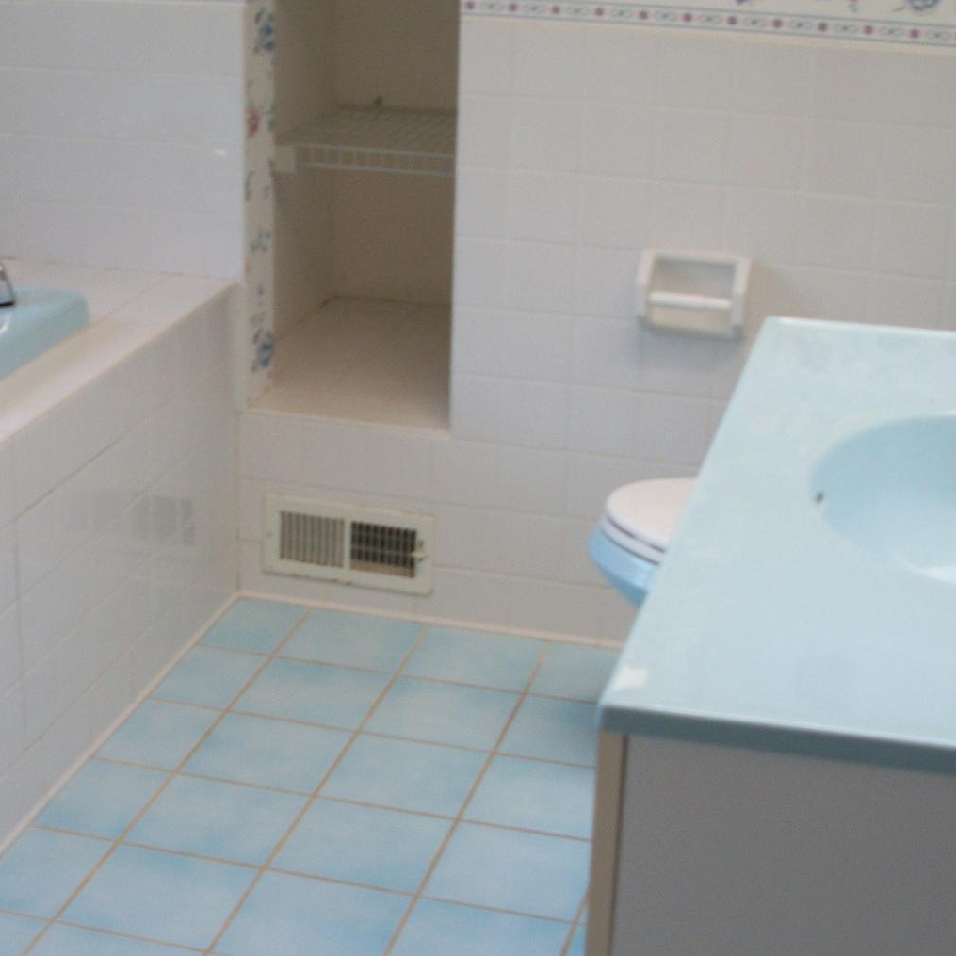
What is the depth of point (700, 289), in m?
2.82
